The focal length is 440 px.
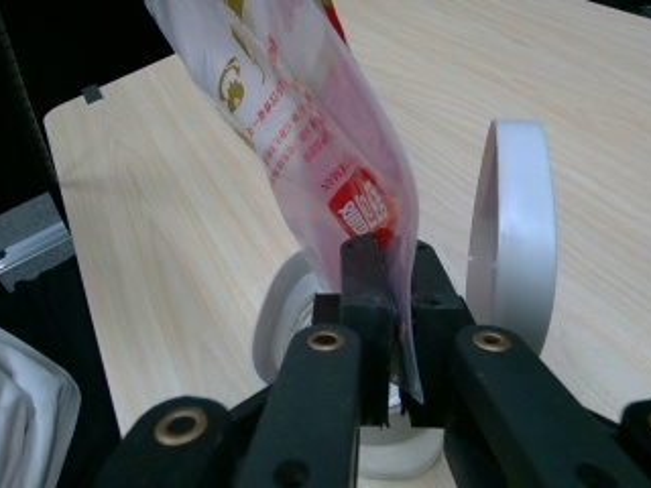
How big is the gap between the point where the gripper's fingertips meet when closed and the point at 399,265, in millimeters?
26

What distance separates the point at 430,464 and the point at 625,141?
0.29 metres

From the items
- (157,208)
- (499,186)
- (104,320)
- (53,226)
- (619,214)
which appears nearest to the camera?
(499,186)

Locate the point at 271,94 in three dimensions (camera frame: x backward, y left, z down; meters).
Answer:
(-0.138, 0.017, -0.046)

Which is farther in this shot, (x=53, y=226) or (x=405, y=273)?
(x=53, y=226)

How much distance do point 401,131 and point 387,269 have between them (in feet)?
1.10

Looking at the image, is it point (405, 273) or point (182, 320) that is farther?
point (182, 320)

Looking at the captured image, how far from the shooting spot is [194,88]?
1.757 ft

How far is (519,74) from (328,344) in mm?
440

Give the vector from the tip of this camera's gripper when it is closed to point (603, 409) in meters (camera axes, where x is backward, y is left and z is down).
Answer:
(-0.113, -0.132, 0.081)

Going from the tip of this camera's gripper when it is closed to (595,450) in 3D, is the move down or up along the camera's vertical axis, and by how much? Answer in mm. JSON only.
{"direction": "down", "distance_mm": 17}

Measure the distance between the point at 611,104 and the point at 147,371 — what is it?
0.42m

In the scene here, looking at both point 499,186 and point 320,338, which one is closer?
point 320,338

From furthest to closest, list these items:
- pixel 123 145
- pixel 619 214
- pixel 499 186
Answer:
pixel 123 145 → pixel 619 214 → pixel 499 186

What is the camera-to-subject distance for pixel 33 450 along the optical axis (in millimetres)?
324

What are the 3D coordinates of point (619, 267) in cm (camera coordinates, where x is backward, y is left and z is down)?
(-27.3, -18.8, 1.5)

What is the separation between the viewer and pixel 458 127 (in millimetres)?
392

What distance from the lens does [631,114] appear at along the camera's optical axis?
1.167ft

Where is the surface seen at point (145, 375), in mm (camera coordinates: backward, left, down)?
(-298, 119, 87)

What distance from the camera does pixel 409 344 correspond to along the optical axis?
3.09 inches

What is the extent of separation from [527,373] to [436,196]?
0.29 metres

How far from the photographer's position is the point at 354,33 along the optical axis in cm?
54.4

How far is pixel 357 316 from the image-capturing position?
78mm

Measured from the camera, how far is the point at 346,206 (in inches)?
4.87

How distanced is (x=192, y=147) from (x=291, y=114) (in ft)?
1.16

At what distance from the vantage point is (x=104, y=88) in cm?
58.4

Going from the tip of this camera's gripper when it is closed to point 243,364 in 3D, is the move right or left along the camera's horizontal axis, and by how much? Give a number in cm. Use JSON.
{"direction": "left", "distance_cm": 6.7}
